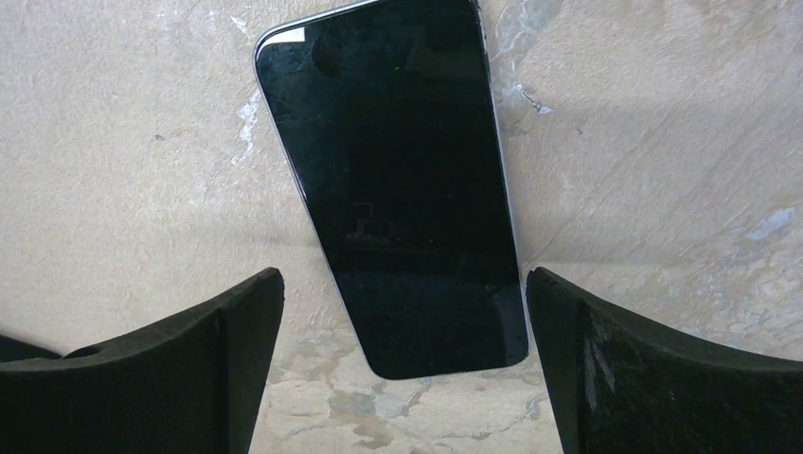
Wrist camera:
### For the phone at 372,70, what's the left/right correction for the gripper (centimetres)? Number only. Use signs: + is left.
+1.0

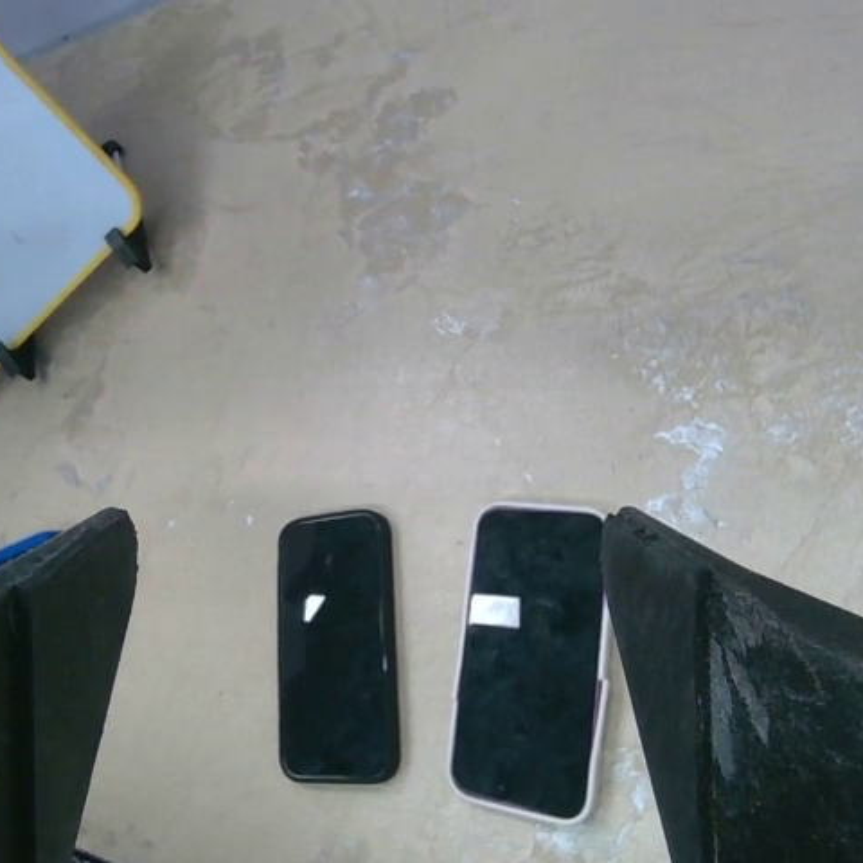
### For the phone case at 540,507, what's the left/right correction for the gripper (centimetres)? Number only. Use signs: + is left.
-8.6

